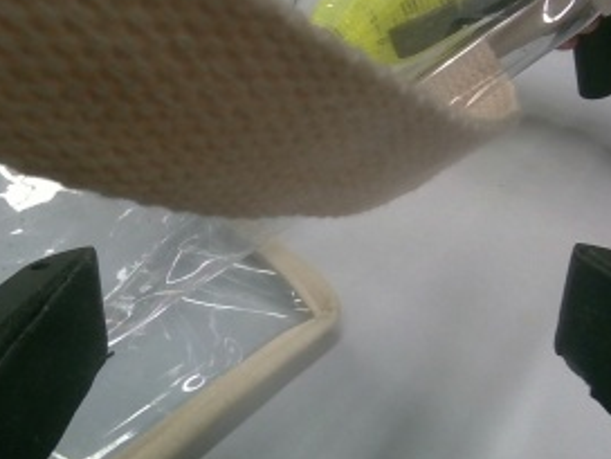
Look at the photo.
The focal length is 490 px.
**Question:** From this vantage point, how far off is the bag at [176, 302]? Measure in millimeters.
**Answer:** 166 mm

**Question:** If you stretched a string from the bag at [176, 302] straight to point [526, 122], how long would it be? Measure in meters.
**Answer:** 0.277 m

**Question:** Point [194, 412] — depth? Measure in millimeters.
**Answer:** 132 mm

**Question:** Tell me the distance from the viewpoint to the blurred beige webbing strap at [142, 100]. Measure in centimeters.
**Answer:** 4.1 cm

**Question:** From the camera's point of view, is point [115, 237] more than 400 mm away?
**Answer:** No

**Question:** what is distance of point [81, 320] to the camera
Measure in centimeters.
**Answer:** 7.6 cm

